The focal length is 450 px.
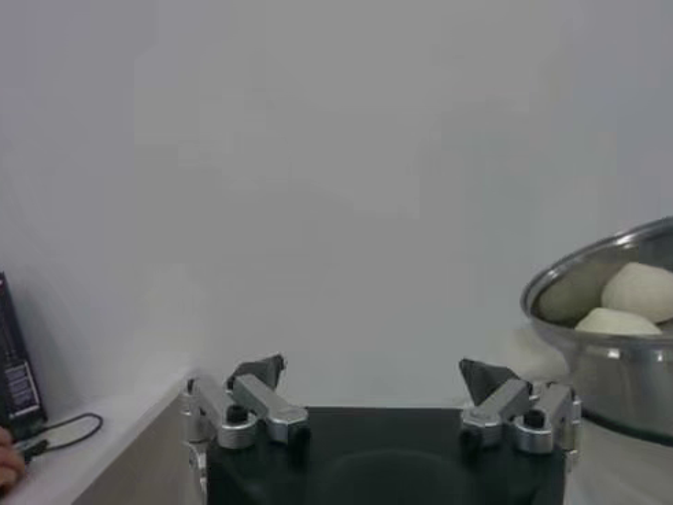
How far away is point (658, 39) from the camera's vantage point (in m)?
0.62

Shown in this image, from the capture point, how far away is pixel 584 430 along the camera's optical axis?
32.6 centimetres

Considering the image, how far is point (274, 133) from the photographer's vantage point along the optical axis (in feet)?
2.31

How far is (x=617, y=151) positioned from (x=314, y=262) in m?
0.48

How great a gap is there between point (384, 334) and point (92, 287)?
491mm

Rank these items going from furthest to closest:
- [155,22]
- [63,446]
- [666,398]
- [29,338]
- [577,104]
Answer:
[29,338]
[155,22]
[577,104]
[63,446]
[666,398]

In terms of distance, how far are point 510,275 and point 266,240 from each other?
38.2cm

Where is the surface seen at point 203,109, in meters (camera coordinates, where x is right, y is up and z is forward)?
(-0.207, 0.223, 0.715)

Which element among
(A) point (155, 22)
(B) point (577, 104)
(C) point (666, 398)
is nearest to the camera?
(C) point (666, 398)

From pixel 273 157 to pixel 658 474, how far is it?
0.60 meters

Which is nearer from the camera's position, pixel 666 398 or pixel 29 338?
pixel 666 398

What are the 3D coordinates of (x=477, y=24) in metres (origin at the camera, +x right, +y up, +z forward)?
(0.206, 0.331, 0.651)

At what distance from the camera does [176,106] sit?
721 mm

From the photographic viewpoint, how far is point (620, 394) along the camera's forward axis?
28.3cm

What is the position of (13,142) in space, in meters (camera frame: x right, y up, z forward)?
(-0.529, 0.180, 0.758)

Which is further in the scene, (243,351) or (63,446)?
(243,351)

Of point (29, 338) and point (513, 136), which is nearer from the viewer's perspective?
point (513, 136)

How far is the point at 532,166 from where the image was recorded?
66.0 centimetres

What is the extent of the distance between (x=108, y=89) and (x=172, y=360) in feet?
1.46

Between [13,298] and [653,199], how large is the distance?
1036 millimetres

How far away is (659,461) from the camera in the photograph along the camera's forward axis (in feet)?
0.90

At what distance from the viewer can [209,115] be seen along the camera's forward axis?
715 mm

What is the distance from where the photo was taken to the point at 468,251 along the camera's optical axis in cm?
68.4
